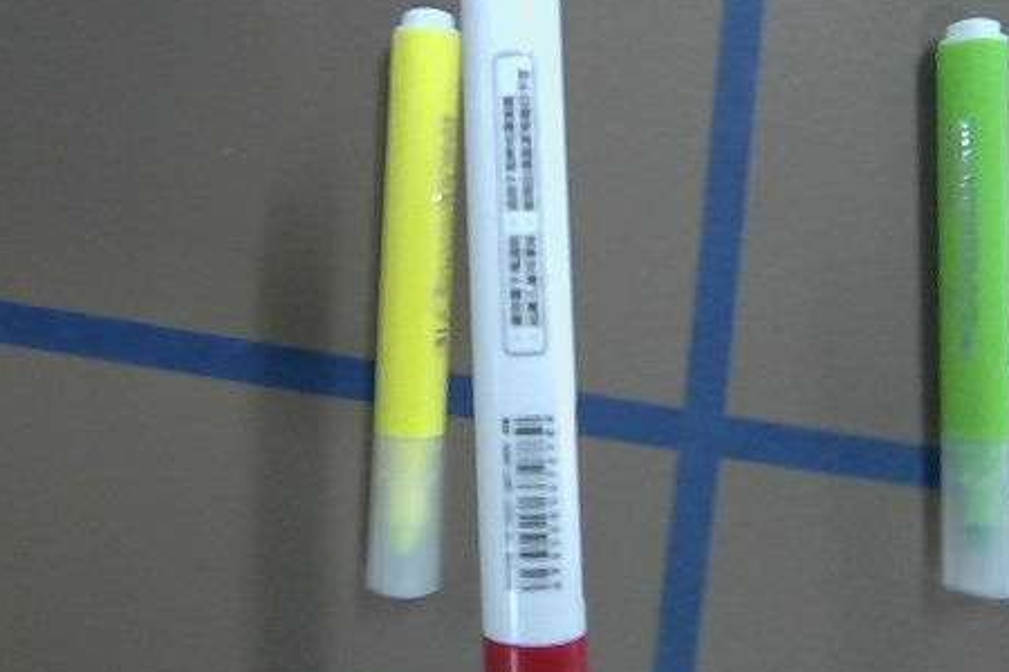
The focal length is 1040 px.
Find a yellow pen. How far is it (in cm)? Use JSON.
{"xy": [424, 86], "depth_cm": 23.7}
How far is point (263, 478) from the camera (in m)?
0.242
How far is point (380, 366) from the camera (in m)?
0.236
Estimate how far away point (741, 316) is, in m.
0.246
